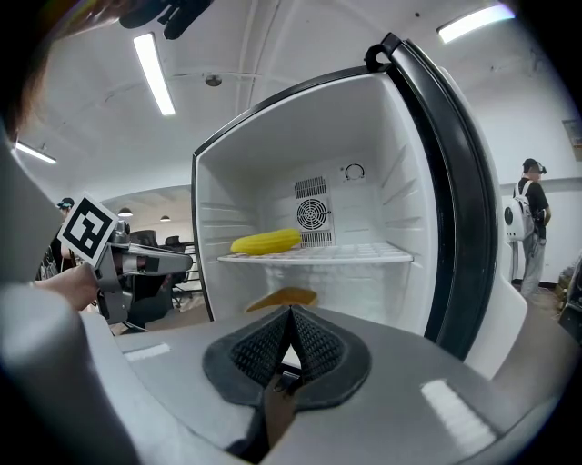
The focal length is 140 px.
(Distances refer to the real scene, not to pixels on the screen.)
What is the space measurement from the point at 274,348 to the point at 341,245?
0.985 feet

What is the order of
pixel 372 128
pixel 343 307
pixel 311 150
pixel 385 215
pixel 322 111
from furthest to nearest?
pixel 343 307 > pixel 311 150 > pixel 385 215 > pixel 372 128 > pixel 322 111

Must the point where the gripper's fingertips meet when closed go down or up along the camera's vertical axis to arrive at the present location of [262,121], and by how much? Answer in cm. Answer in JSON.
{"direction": "up", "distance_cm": 24.2}

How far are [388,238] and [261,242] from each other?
26.9 cm

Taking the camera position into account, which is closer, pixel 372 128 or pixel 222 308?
pixel 372 128

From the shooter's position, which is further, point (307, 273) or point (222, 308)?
point (307, 273)

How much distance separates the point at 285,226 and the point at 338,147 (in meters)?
0.255

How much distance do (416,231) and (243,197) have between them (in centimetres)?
39.6

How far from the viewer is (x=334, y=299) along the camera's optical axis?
35.0 cm

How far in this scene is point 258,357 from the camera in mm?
66

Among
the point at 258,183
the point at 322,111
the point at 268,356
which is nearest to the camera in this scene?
the point at 268,356

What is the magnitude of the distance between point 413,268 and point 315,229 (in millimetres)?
254

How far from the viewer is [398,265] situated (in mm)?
187

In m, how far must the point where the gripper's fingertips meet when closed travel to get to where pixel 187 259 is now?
0.162

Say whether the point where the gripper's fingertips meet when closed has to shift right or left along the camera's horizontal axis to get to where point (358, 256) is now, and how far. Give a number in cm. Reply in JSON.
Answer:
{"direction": "right", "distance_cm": 10.3}

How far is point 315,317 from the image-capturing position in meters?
0.086

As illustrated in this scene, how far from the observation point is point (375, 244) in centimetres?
27.8

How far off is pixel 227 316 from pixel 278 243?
8.87 inches

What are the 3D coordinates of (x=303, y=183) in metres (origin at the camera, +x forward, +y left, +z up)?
(0.377, -0.034, 0.139)

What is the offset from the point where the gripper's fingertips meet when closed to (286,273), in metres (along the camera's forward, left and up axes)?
(0.311, 0.006, -0.075)

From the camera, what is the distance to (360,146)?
0.888 ft

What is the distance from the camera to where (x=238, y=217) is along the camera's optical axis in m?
0.364

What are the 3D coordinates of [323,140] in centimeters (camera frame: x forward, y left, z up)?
(25.7, -6.8, 19.7)

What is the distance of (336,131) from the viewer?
0.224m

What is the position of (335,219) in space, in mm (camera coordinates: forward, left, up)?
(343, -113, 35)

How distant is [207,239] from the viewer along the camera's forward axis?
0.279 meters

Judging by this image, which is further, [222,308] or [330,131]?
[222,308]
